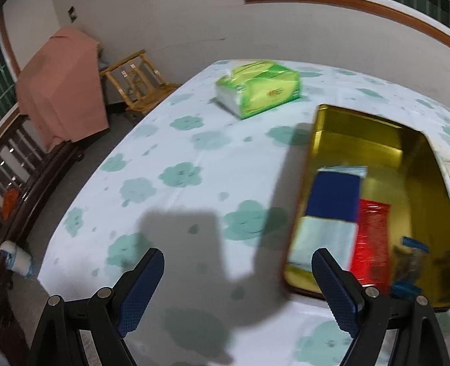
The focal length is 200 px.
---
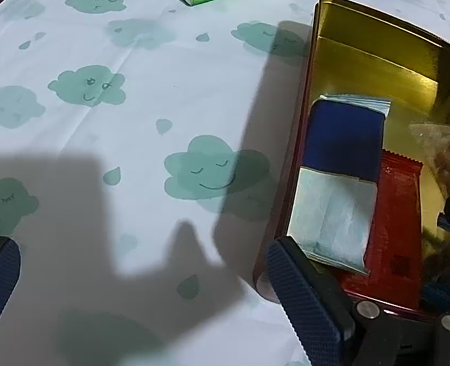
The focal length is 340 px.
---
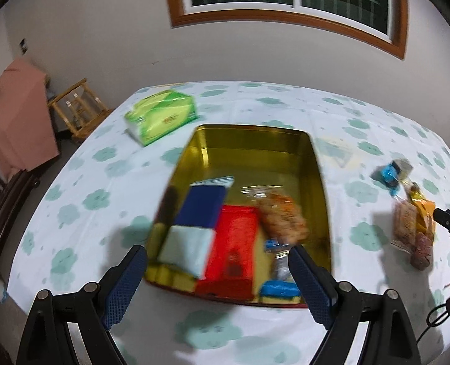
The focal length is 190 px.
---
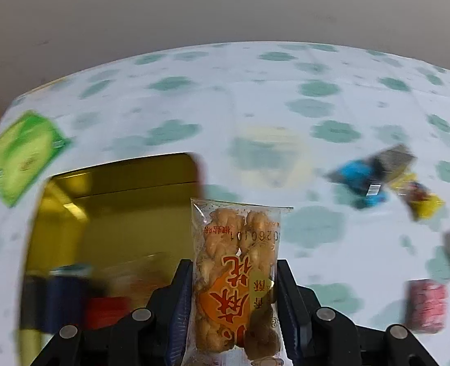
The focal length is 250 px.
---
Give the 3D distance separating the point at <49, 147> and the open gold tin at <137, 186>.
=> Roughly 6.7 inches in a straight line.
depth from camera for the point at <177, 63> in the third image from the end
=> About 10.1 inches from the camera.
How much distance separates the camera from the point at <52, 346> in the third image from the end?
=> Its depth is about 5.9 inches.
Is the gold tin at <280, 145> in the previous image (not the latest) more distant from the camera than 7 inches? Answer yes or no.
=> yes
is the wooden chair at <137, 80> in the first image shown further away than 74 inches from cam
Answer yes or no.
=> no
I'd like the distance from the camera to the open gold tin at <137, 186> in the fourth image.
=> It's roughly 10.2 inches from the lens.
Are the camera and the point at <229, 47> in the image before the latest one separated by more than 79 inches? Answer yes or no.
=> no
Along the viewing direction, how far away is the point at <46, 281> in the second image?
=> Close to 6.5 inches.
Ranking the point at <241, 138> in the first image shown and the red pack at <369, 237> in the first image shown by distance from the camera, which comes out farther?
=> The point at <241, 138> in the first image shown is the more distant one.
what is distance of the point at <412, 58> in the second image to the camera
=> It's roughly 10.7 inches from the lens.
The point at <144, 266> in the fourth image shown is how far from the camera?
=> The depth is 8.6 inches.
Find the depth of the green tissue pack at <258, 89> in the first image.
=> Approximately 11.9 inches.
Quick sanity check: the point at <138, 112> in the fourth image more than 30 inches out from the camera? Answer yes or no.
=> no
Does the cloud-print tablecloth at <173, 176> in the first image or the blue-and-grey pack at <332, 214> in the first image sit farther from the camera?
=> It would be the cloud-print tablecloth.
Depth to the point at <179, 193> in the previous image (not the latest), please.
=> Estimated at 9.5 inches.
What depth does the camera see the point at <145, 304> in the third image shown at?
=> It's roughly 6.5 inches from the lens.
